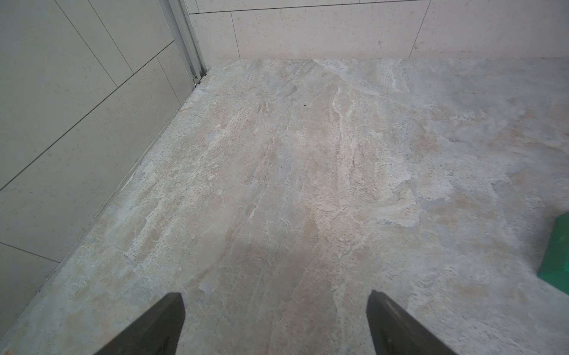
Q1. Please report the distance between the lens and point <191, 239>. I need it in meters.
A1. Around 0.181 m.

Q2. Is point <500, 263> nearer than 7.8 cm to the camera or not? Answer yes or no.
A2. no

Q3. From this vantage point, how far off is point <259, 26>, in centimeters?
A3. It's about 35.3 cm away.

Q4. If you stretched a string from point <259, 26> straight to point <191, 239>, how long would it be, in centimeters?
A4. Approximately 36.0 cm.

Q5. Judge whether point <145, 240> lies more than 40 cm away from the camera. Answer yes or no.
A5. no

